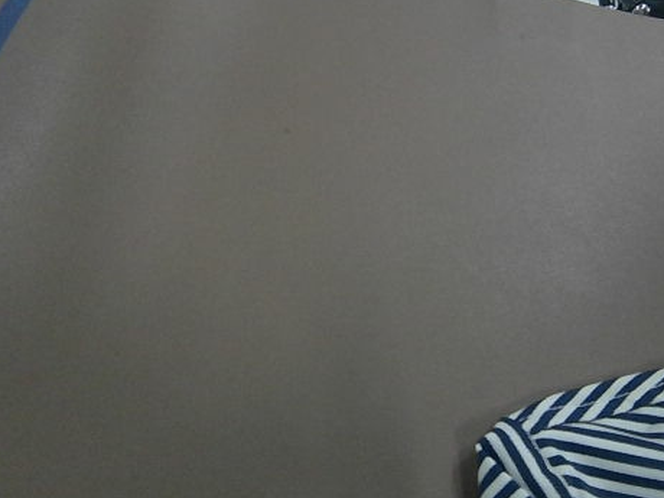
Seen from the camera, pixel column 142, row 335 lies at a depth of twenty-four centimetres.
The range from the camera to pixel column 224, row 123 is twenty-eight centimetres.
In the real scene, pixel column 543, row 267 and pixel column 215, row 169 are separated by fourteen centimetres, point to point.
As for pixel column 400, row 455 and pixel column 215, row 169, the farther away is pixel column 215, row 169.
